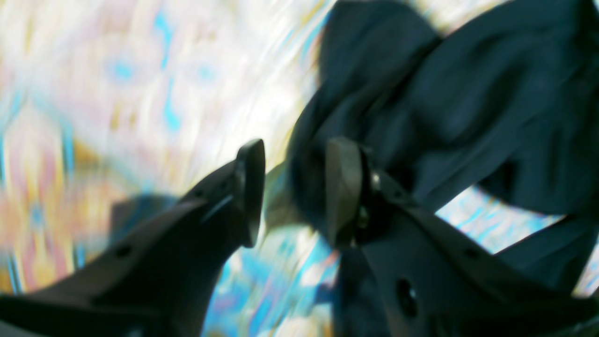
How far is the surface at <302, 112> from me, looking through this camera?
Options: 16.6 cm | 5.8 cm | 9.8 cm | 3.4 cm
Answer: 16.6 cm
How far back from the lens is the surface at <61, 18>?
Options: 12.4 cm | 26.2 cm
Answer: 12.4 cm
Estimate the distance between the camera and the surface at <42, 220>.
Options: 8.1 cm | 3.6 cm | 12.1 cm | 5.4 cm
Answer: 12.1 cm
Can you tell if the surface at <73, 218> is more than 7 cm away from the camera?
Options: Yes | No
Answer: Yes
How far does the surface at <63, 243> lie from the point of view of this shot?
Options: 32.8 cm | 12.3 cm | 20.1 cm
Answer: 12.3 cm
